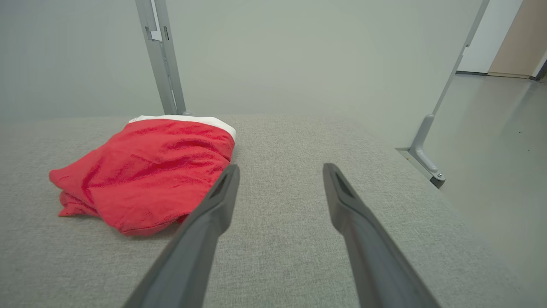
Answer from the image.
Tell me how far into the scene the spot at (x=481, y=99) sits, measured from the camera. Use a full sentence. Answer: From the lens, the spot at (x=481, y=99) is about 229.9 cm away.
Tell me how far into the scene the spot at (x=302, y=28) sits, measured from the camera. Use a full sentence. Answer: From the lens, the spot at (x=302, y=28) is about 62.5 cm away.
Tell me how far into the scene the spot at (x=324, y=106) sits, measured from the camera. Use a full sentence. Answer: From the lens, the spot at (x=324, y=106) is about 78.2 cm away.
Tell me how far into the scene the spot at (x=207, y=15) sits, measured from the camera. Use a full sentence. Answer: From the lens, the spot at (x=207, y=15) is about 58.6 cm away.
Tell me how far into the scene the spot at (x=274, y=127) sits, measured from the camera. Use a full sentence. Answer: From the lens, the spot at (x=274, y=127) is about 39.9 cm away.
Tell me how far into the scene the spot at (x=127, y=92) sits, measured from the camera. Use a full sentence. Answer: From the lens, the spot at (x=127, y=92) is about 67.3 cm away.
